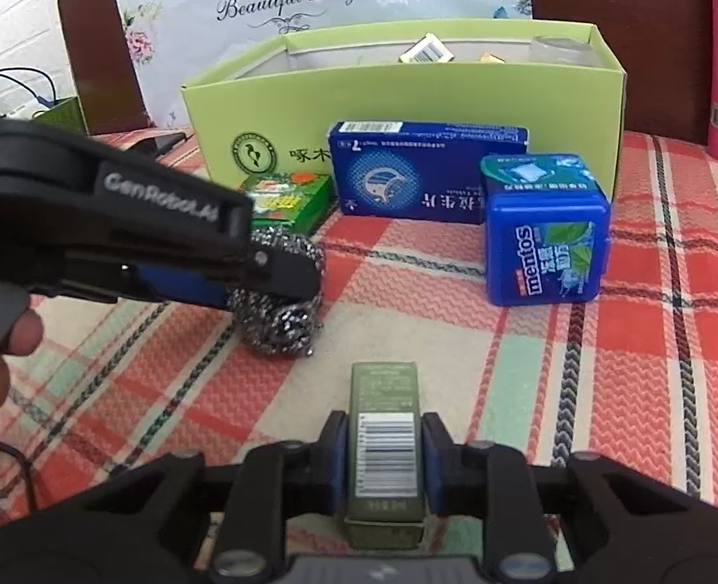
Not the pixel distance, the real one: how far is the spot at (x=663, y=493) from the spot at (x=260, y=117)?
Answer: 29.4 cm
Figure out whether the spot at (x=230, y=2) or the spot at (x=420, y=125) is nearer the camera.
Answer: the spot at (x=420, y=125)
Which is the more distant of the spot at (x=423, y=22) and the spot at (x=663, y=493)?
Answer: the spot at (x=423, y=22)
